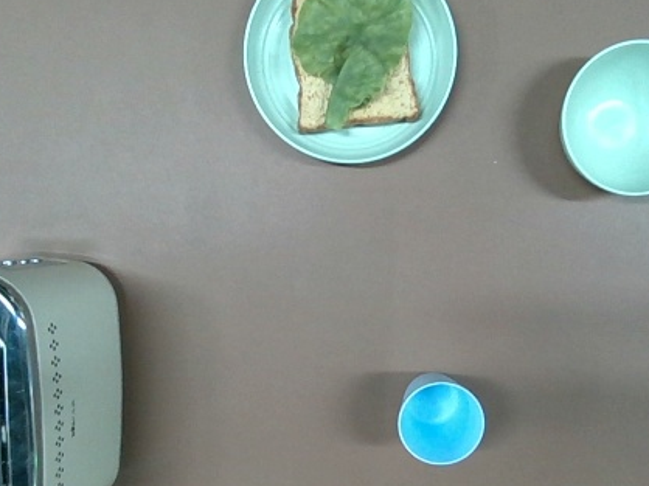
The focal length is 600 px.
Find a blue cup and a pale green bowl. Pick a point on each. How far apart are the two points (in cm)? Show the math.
Blue cup: pixel (440, 418), depth ≈ 61.2 cm
Pale green bowl: pixel (637, 120), depth ≈ 57.2 cm
Gap in the image plane ≈ 34.5 cm
Depth gap = 61.2 - 57.2 = 4.0 cm
Total distance = sqrt(gap in the image plane^2 + depth gap^2) = sqrt(34.5^2 + 4.0^2) = 34.7 cm
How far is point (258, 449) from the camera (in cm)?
63.5
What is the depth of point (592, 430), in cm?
62.4
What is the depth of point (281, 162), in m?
0.597
